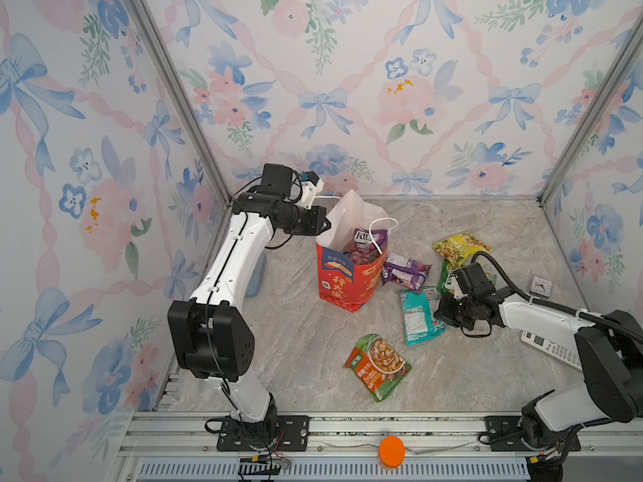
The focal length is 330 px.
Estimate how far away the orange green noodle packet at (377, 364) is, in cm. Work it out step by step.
Opposite edges: (361, 380), (393, 348)
Actual span ≈ 11.7 cm
Span in pixels = √((393 − 361)² + (380 − 348)²) = 45 px
Depth = focal length × actual span / span in pixels = 330 × 11.7 / 45 = 85.8 cm
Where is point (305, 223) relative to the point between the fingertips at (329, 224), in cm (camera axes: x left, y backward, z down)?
4.1, 10.8, -0.2
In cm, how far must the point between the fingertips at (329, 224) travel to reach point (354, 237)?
12.5
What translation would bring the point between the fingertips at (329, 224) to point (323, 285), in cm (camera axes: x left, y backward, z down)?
2.3, -4.9, 16.0
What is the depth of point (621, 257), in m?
0.897
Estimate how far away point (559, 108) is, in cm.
100.1
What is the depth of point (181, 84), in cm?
92.8
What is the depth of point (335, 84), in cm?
95.0
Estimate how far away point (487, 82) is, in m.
0.944
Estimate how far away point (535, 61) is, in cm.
89.6
